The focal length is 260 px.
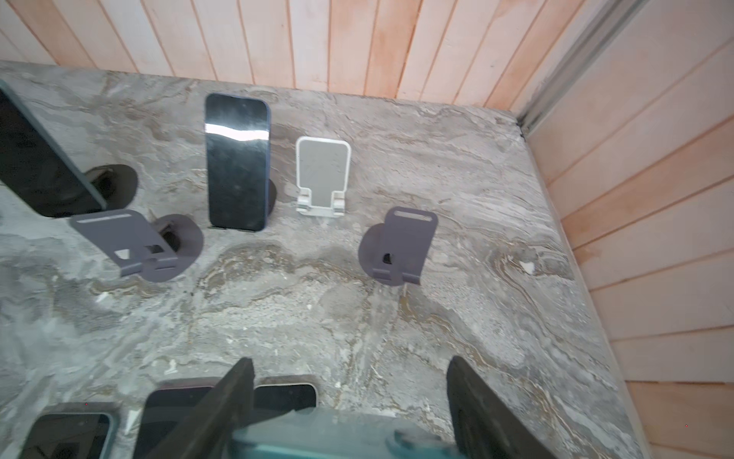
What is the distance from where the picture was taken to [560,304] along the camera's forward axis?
1.146 feet

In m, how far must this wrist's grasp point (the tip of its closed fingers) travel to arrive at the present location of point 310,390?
0.211

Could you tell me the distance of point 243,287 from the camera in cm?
31.8

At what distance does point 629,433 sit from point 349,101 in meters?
0.577

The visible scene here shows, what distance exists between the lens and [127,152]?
38.7 cm

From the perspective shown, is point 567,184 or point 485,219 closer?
point 485,219

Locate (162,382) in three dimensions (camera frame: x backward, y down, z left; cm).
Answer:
(-26.8, 15.5, 19.5)

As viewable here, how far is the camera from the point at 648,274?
1.128ft

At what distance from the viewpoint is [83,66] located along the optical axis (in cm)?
46.8

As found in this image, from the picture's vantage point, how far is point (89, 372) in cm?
26.6

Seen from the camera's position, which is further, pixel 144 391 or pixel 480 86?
pixel 480 86

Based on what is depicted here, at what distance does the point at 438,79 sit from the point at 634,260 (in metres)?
0.404

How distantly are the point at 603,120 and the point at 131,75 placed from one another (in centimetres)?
80.1

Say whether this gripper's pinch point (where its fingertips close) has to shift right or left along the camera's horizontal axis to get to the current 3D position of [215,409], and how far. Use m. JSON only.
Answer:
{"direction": "left", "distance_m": 0.035}

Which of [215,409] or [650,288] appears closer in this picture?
[215,409]

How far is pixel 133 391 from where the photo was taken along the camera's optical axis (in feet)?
0.861

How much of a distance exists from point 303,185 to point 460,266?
241 mm

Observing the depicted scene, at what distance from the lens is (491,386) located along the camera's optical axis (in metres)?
0.297

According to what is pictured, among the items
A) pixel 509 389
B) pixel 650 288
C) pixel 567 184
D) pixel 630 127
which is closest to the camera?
pixel 509 389

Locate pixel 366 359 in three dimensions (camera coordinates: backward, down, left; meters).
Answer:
(-0.297, 0.146, -0.021)

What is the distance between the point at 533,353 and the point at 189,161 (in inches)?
21.08

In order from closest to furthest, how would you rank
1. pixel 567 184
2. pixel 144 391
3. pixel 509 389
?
pixel 144 391 → pixel 509 389 → pixel 567 184

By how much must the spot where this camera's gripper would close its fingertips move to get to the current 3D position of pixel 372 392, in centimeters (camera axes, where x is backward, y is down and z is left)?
(-18.9, 12.3, -2.7)

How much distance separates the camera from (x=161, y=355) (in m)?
0.278

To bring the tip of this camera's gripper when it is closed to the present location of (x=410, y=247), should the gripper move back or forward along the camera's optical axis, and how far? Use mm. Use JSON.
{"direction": "forward", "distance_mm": 197}

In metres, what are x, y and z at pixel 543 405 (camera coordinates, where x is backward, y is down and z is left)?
(-0.294, 0.194, -0.225)
